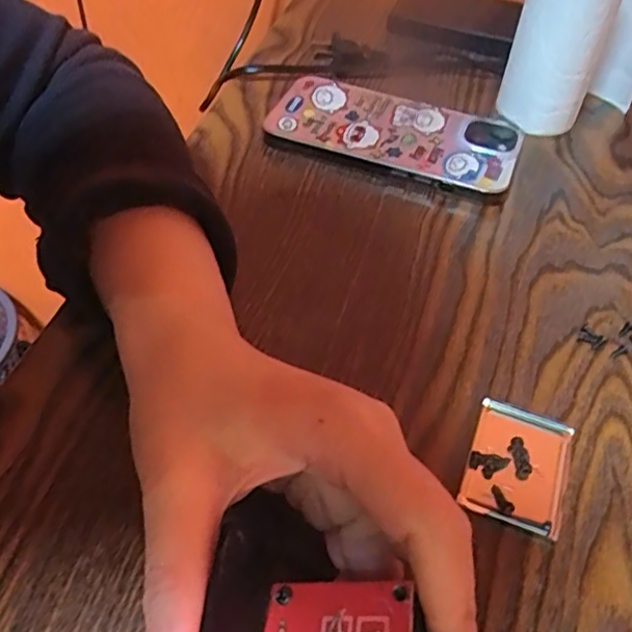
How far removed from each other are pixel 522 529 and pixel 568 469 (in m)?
0.037

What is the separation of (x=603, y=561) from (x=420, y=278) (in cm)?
16.1

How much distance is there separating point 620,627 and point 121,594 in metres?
0.167

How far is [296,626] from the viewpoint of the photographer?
6.29 inches

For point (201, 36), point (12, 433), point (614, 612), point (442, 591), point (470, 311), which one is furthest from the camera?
point (201, 36)

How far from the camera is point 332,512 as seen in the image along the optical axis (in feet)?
0.660

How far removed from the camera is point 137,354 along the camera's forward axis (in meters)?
0.213

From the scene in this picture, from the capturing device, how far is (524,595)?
0.218 m

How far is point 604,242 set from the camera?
1.149 feet

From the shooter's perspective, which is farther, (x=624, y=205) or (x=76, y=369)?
(x=624, y=205)

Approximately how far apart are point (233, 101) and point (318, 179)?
9.8 cm

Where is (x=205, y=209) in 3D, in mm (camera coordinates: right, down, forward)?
(-46, -44, 270)

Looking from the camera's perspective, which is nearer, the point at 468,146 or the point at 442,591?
the point at 442,591

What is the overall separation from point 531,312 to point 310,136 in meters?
0.173

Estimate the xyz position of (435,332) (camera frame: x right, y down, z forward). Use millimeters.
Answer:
(56, 8, 304)

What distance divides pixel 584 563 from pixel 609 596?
0.041ft

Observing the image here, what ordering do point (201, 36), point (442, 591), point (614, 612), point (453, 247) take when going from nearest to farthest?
point (442, 591)
point (614, 612)
point (453, 247)
point (201, 36)

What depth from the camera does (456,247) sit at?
0.351 meters

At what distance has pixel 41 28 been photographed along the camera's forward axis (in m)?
0.320

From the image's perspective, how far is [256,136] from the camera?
0.403m

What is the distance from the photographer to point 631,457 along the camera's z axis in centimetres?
25.6

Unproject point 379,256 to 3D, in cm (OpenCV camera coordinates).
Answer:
(3.5, -3.3, 35.1)
